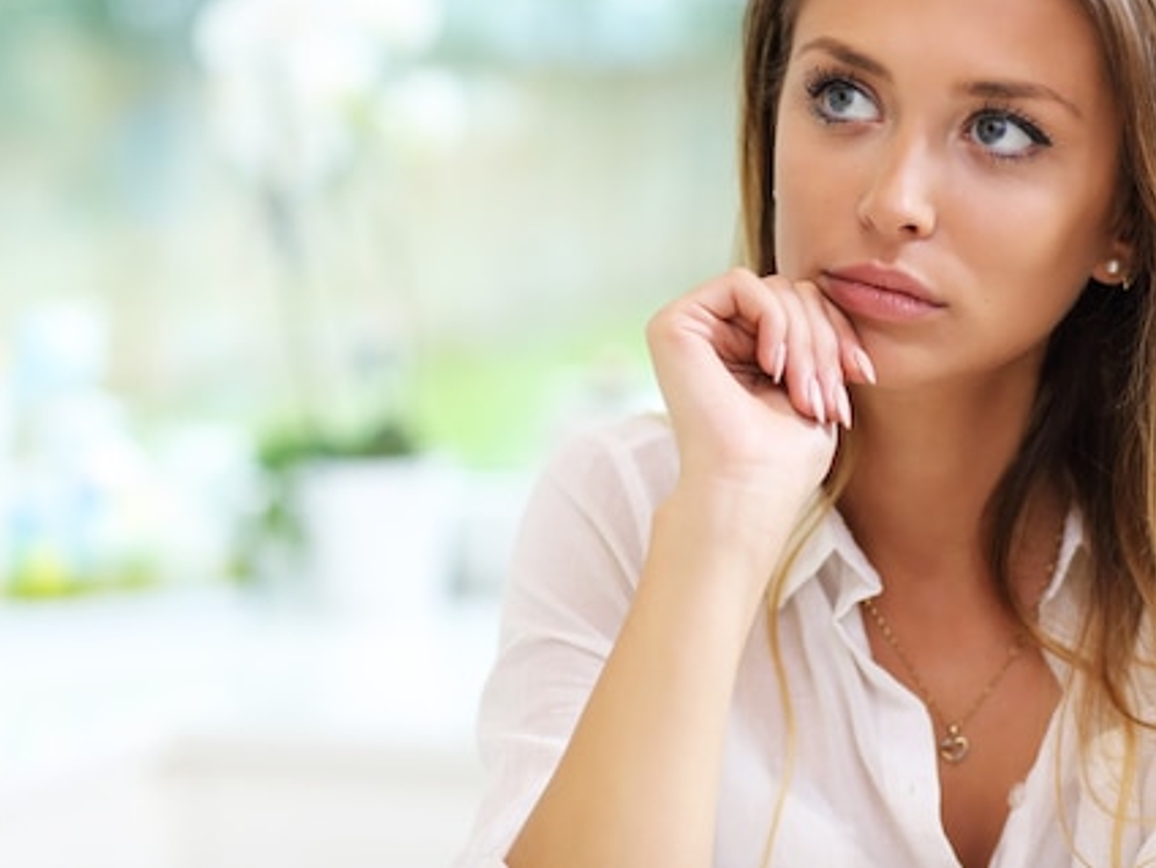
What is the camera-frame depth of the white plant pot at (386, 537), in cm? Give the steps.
Edge pixels: (302, 533), (459, 534)
Real size across the line of sight ≈ 18.6 cm
Apparent size = √((459 - 302)² + (534 - 533)²) = 157 px
Focal length ≈ 2380 px
Distance from the camera = focal length × real size / apparent size = 2380 × 18.6 / 157 = 282.0 cm
